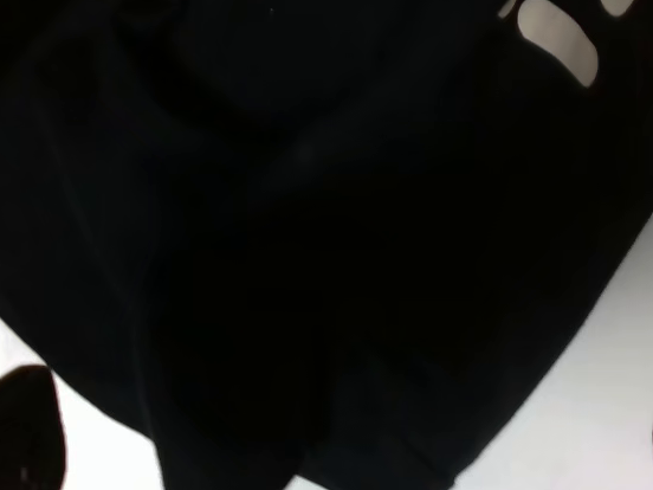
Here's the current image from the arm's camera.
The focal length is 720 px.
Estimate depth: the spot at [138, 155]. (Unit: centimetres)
20.3cm
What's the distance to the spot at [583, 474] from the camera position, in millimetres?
221mm
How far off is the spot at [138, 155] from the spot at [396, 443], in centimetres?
11.1cm
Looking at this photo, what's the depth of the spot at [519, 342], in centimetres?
20.9cm
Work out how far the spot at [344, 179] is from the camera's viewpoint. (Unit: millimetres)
204mm
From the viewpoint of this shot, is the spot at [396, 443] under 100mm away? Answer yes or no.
no
